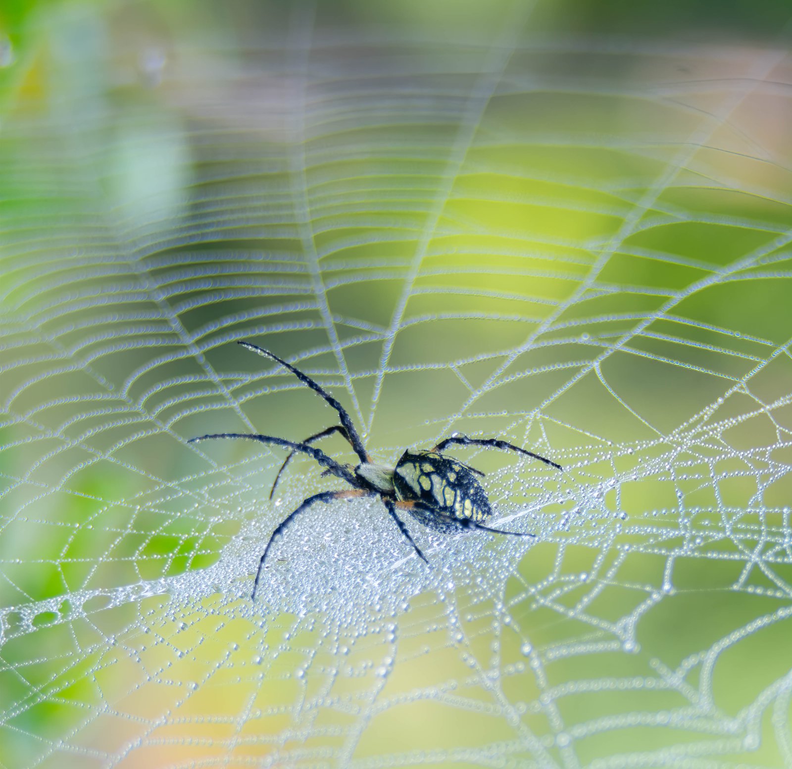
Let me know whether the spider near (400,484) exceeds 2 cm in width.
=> Yes
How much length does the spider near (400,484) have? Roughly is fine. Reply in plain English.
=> Roughly 6 cm.
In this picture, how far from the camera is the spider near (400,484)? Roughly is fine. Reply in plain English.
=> I'd say 17 cm.
